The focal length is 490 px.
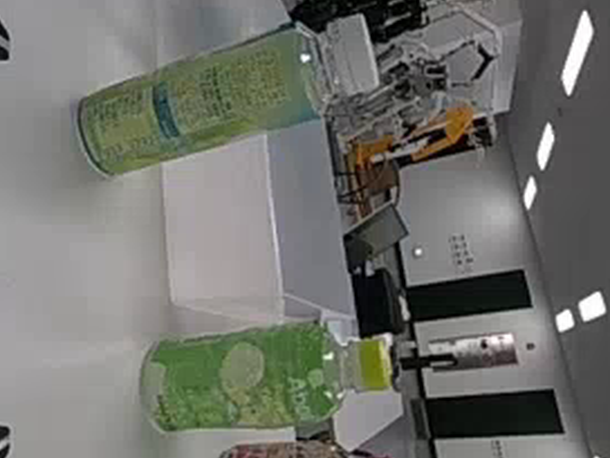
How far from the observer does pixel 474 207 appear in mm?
7938

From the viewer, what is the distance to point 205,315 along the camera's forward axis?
0.391m

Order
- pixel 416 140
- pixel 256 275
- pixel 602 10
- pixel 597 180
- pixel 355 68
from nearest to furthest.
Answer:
pixel 355 68, pixel 256 275, pixel 602 10, pixel 597 180, pixel 416 140

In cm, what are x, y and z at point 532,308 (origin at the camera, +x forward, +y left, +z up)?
(776.0, -340.6, -121.2)

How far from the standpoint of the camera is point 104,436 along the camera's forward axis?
0.253 metres

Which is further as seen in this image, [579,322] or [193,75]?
[579,322]

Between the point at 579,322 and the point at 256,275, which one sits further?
the point at 579,322

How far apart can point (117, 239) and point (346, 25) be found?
0.606 feet

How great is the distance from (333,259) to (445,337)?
7.991 metres

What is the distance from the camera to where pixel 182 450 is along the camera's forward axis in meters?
0.324

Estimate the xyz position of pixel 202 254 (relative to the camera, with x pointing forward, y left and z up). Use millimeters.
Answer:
(345, 74, -19)

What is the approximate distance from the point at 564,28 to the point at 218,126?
6343 millimetres

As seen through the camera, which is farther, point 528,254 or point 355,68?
point 528,254

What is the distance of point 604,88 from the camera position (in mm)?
4878

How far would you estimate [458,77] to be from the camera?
417.4 cm

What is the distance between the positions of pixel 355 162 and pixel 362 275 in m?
4.827

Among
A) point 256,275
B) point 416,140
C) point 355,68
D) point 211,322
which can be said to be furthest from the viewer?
point 416,140

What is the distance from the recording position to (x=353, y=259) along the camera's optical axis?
1510 mm

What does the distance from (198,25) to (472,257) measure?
7.959m

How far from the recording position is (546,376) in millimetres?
7734

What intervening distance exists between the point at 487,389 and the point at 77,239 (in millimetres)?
8566

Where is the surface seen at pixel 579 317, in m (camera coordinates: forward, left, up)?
(6.659, -3.501, -1.148)

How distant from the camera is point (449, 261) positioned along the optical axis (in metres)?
7.982
